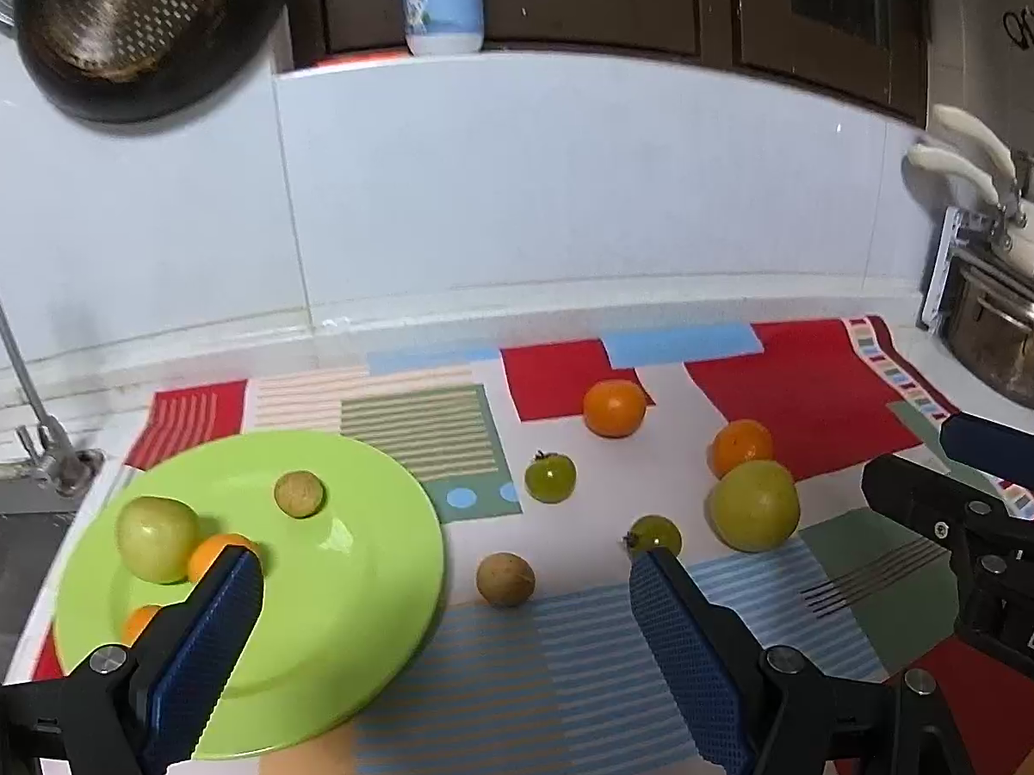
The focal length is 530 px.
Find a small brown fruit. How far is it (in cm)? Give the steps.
Position in the image: (502, 576)
Opposite edges: (476, 579), (535, 579)
Apparent size = 535 - 476 = 59 px
Physical size ≈ 2.7 cm
Distance = focal length * physical size / apparent size = 530 * 2.7 / 59 = 24.3 cm
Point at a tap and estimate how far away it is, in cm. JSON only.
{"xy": [62, 468], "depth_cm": 34.4}
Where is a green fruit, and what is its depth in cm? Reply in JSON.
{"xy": [157, 530], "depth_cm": 23.7}
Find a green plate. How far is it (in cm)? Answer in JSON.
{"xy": [354, 576], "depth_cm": 25.6}
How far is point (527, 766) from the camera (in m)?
0.174
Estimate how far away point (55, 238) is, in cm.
34.0
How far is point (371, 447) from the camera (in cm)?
32.2
